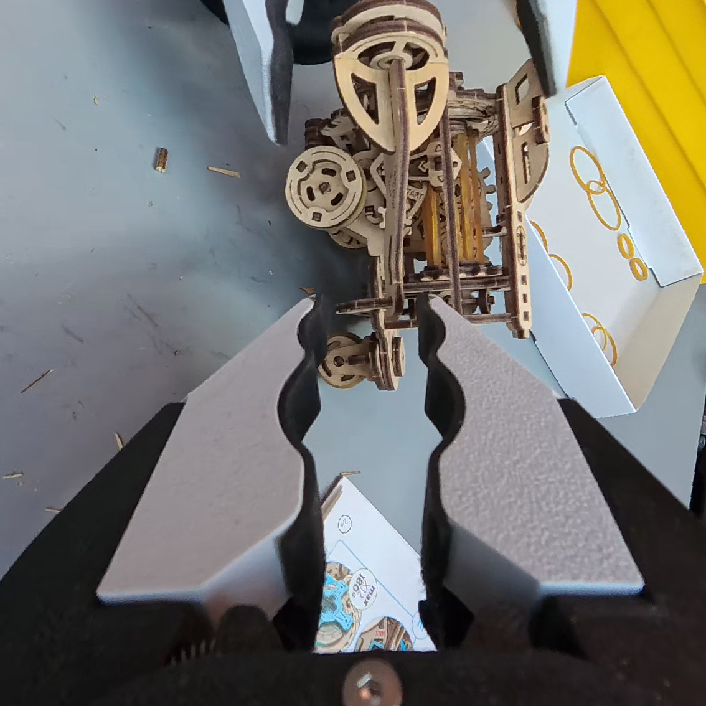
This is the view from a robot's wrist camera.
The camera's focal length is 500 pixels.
Is the camera more than 350 millimeters away from the spot at [418, 218]? Return a boolean. -> false
Identify the one closer to the camera: the white box at [617, 263] or the spot at [363, 71]. -> Weighing the white box at [617, 263] against the spot at [363, 71] for camera distance, the nearer is the spot at [363, 71].
Tell me how far into the scene the spot at [170, 31] sits, measured from the camera. -> Measured from the camera, the spot at [170, 31] is 197 millimeters away.
Let me know how far beyond the spot at [41, 682] the spot at [434, 117] sits along the viewing direction. -> The difference in camera distance, the spot at [434, 117] minus the spot at [41, 682], is 79 millimeters.
does the spot at [170, 261] exceed 70 millimeters in distance from the camera
Return a boolean. -> true
How far off is the spot at [609, 406] from whoever took this picture? -> The distance between the lens and the spot at [609, 406] is 274 millimeters.
